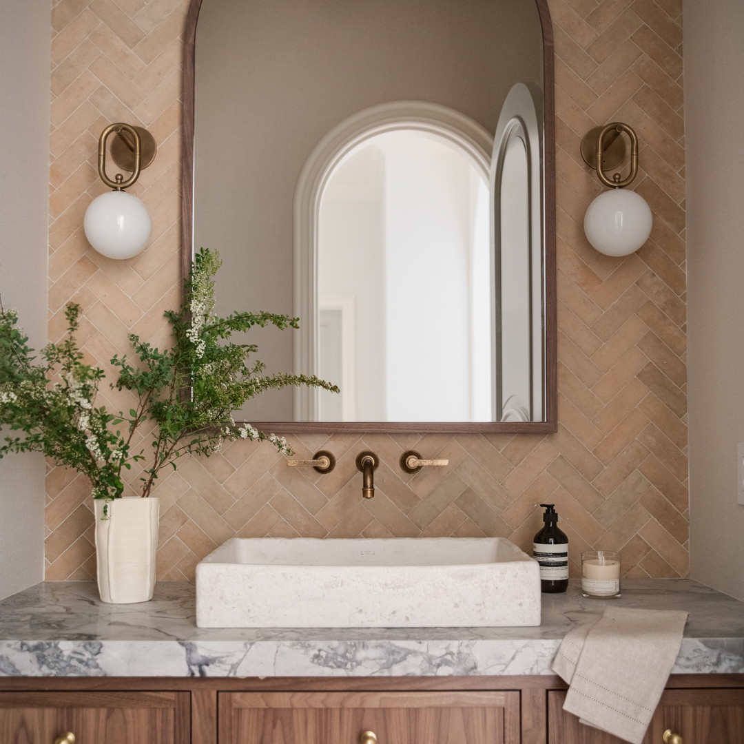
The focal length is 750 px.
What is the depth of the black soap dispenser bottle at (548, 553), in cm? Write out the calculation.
Edges: (550, 504), (550, 593)
Actual size ≈ 19.4 cm
Size in pixels = 593 - 504 = 89 px
Depth = focal length * actual size / size in pixels = 750 * 19.4 / 89 = 163.5 cm
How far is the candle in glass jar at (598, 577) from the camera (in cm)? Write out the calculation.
Edges: (600, 550), (600, 598)
Actual size ≈ 10.2 cm
Size in pixels = 598 - 550 = 48 px
Depth = focal length * actual size / size in pixels = 750 * 10.2 / 48 = 159.4 cm
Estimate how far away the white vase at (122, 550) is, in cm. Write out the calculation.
Edges: (126, 497), (126, 604)
Actual size ≈ 22.1 cm
Size in pixels = 604 - 497 = 107 px
Depth = focal length * actual size / size in pixels = 750 * 22.1 / 107 = 154.9 cm
